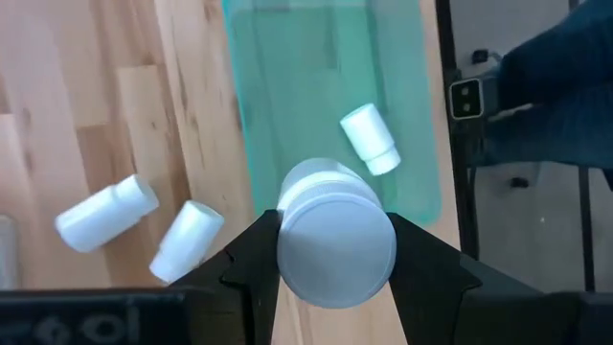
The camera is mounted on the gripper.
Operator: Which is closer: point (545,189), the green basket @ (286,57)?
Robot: the green basket @ (286,57)
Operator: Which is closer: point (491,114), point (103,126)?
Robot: point (103,126)
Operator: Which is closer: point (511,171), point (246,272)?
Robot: point (246,272)
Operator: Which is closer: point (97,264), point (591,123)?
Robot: point (97,264)
